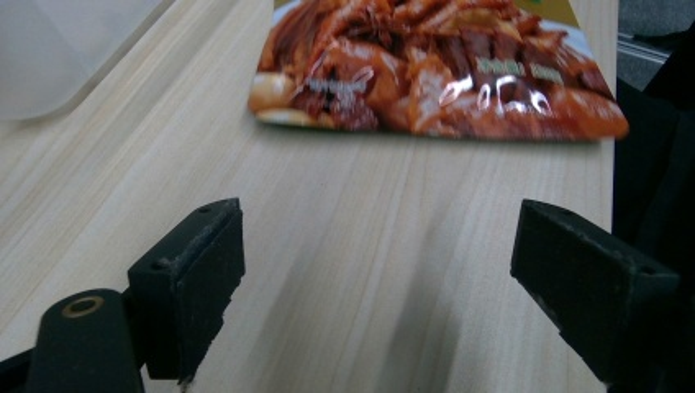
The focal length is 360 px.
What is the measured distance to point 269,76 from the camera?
0.518 feet

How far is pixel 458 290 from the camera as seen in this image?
0.414ft

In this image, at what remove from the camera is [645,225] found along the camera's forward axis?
0.717ft

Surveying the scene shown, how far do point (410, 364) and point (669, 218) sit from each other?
209 mm

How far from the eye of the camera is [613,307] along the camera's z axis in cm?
6.5

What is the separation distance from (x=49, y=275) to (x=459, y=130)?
0.165 metres

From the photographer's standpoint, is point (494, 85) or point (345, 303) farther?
point (494, 85)

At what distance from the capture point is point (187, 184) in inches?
5.49

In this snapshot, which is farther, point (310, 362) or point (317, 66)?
point (317, 66)

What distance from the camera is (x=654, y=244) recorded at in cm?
21.1

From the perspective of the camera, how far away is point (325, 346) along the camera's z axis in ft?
0.379

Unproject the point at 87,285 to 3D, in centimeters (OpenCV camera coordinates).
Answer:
(-8.8, 3.1, 12.0)

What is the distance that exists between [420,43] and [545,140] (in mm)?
72

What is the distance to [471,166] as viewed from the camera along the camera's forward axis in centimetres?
15.0

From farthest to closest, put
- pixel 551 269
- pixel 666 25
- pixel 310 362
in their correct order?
pixel 666 25, pixel 310 362, pixel 551 269

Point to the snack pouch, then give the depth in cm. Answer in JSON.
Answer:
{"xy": [443, 74], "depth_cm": 15.9}

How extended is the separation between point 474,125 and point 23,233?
180 millimetres

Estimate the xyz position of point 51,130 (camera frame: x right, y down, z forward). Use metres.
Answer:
(-0.123, -0.027, 0.147)
